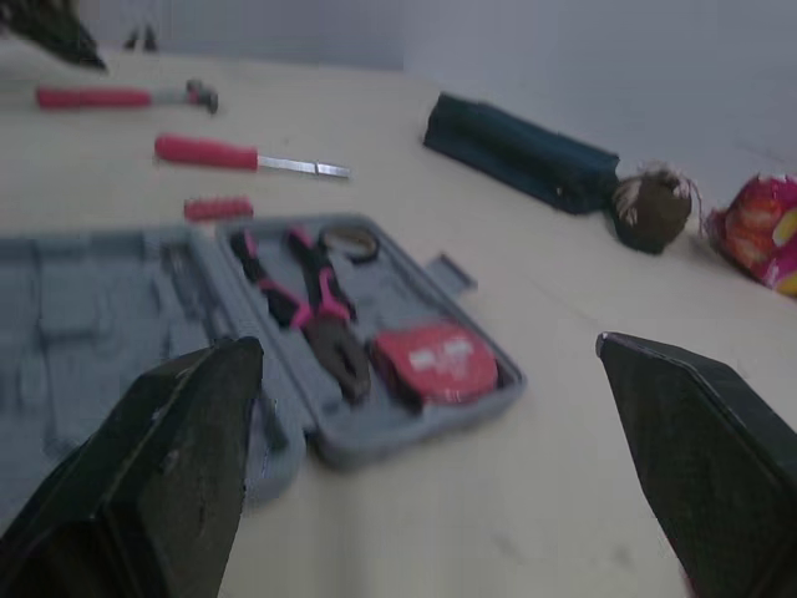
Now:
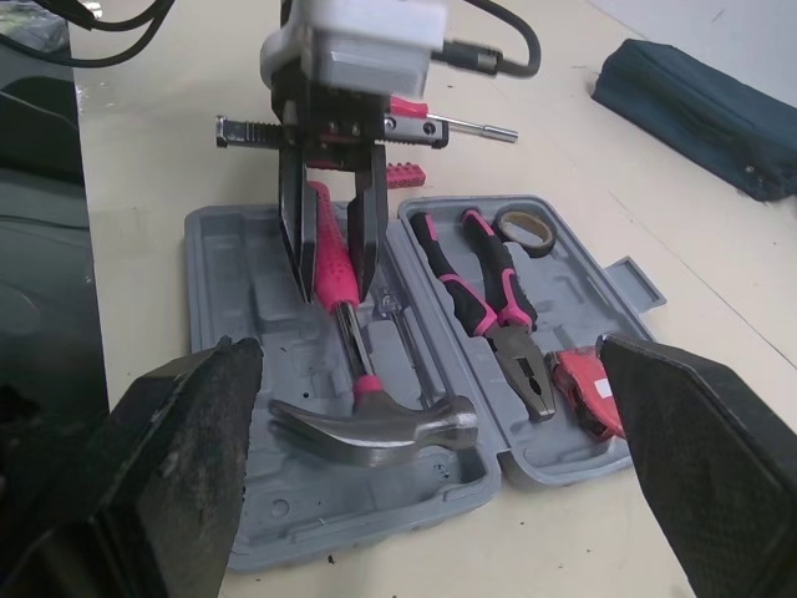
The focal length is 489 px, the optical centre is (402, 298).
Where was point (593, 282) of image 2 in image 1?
[413, 278]
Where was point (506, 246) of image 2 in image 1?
[329, 256]
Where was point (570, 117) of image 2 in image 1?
[402, 159]
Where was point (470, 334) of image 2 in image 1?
[283, 330]
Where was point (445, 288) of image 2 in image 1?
[259, 292]
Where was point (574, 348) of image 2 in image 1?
[391, 332]
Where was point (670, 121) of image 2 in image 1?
[490, 157]
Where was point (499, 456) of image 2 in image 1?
[309, 435]
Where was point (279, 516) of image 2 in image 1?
hidden
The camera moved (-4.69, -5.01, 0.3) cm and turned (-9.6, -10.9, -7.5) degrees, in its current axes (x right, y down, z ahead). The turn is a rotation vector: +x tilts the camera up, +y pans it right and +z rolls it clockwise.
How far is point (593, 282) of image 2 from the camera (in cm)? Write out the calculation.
In image 1: (413, 278)
Lens distortion: small
Corrected for the turn = (413, 278) rotated by (9.6, 10.9, 7.5) degrees = (517, 201)
Parallax in y = 201 − 282 = -81 px
Pixels from centre = 201 − 298 = -97 px
Depth = (focal length × move down − pixels from centre × move ahead) / parallax = (489 × (-5.01) − (-97) × 0.3) / (-81) = (-2449.89 − (-29.1)) / (-81) = -2420.79 / (-81) = 29.9 cm
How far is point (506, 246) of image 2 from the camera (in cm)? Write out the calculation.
In image 1: (329, 256)
Lens distortion: small
Corrected for the turn = (329, 256) rotated by (9.6, 10.9, 7.5) degrees = (433, 169)
Parallax in y = 169 − 246 = -77 px
Pixels from centre = 169 − 298 = -129 px
Depth = (focal length × move down − pixels from centre × move ahead) / parallax = (489 × (-5.01) − (-129) × 0.3) / (-77) = (-2449.89 − (-38.7)) / (-77) = -2411.19 / (-77) = 31.3 cm
